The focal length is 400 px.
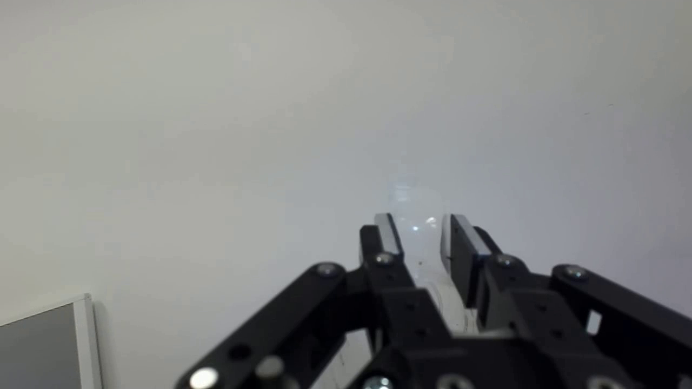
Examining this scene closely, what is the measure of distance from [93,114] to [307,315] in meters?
0.57

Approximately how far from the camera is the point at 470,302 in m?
0.14

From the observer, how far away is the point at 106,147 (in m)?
0.54

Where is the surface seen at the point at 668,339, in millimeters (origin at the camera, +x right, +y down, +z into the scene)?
(78, 35, 96)

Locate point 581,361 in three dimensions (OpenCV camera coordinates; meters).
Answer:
(0.046, 0.032, 0.077)

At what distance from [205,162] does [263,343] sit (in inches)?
19.78

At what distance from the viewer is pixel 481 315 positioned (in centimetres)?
13.3

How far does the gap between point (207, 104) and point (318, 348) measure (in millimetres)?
512

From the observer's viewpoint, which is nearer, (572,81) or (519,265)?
(519,265)

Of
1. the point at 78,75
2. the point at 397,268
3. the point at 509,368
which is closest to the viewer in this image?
the point at 509,368

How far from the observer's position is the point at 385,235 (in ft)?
0.48

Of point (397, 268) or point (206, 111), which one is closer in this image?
point (397, 268)

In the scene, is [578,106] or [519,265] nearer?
[519,265]

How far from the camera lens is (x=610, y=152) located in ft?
2.19

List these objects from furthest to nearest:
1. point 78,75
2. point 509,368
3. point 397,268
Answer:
point 78,75
point 397,268
point 509,368

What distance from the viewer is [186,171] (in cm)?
54.9

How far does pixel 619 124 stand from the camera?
0.68 m

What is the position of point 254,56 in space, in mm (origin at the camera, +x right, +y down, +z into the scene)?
(-132, -200, 577)

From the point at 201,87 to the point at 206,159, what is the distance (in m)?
0.10

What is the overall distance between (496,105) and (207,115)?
44.7cm

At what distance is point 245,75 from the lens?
57.2 centimetres

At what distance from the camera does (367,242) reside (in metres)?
0.15

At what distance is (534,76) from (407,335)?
2.246 ft
